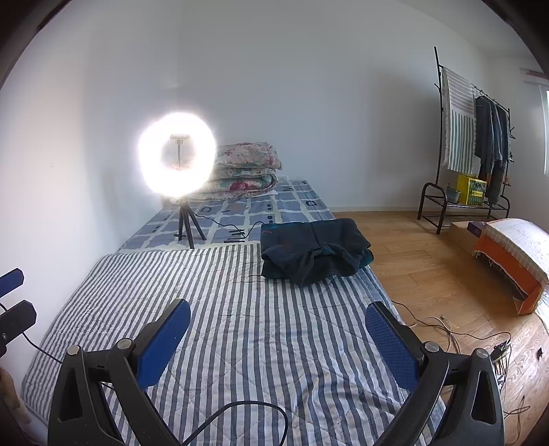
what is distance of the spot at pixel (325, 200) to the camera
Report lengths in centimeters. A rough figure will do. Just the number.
194
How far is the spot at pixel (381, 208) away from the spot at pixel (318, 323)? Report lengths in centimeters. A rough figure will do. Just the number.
195
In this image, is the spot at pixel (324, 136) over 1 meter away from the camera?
yep
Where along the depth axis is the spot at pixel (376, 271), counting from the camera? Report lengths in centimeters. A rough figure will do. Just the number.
106
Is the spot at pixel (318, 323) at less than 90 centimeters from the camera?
yep
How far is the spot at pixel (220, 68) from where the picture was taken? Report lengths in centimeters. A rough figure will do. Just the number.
135
